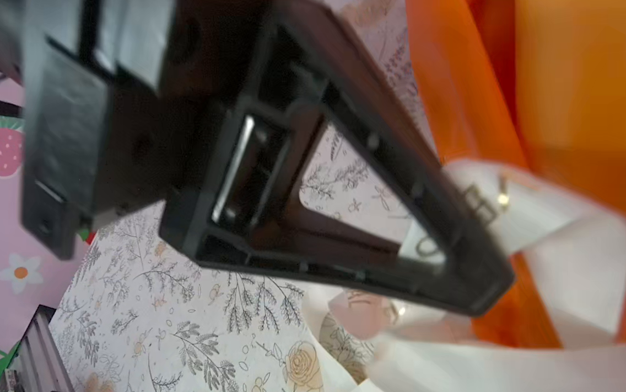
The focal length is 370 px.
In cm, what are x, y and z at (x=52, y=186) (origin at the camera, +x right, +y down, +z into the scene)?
(-5.4, -0.2, 7.2)

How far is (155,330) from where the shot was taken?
0.346 meters

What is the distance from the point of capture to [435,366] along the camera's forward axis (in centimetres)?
8.4

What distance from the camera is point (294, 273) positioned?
100mm

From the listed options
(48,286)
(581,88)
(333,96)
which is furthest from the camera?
(48,286)

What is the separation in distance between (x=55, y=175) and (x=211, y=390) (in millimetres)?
249

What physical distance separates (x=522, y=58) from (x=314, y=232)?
0.372 ft

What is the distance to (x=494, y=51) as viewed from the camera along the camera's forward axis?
0.176 m

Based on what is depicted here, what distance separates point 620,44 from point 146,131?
0.158 metres

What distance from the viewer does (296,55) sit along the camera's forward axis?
3.23 inches

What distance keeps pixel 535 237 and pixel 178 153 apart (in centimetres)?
8.5

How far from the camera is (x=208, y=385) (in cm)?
27.3

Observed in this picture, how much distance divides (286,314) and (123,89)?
221 mm

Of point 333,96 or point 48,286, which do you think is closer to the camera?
point 333,96

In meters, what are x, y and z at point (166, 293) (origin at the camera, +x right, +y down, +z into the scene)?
(-0.154, 0.095, 0.364)

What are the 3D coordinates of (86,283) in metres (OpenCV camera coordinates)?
(-0.329, 0.118, 0.491)

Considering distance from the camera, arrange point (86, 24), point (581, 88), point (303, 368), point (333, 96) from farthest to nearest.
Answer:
point (303, 368), point (581, 88), point (333, 96), point (86, 24)

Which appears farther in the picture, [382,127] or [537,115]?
[537,115]

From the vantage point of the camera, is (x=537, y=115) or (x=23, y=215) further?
(x=537, y=115)

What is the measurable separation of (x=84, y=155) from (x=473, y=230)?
85 millimetres

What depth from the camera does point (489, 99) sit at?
15.1cm

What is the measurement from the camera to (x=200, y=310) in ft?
1.049

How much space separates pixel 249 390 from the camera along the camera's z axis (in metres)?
0.250
